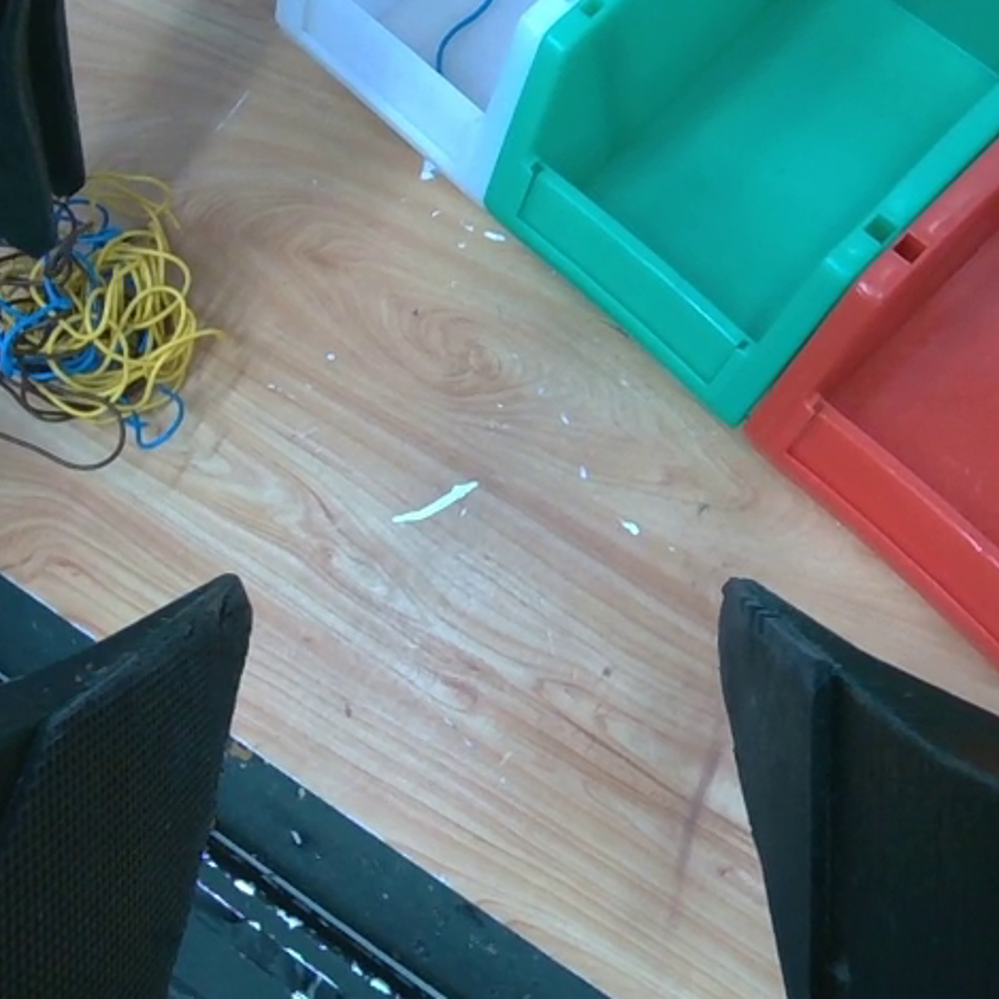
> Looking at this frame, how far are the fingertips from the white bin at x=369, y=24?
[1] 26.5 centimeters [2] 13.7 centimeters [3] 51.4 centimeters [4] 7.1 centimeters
[1] 26.5 centimeters
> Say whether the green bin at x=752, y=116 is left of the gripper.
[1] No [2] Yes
[1] No
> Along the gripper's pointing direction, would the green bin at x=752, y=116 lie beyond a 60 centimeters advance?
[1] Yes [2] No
[2] No
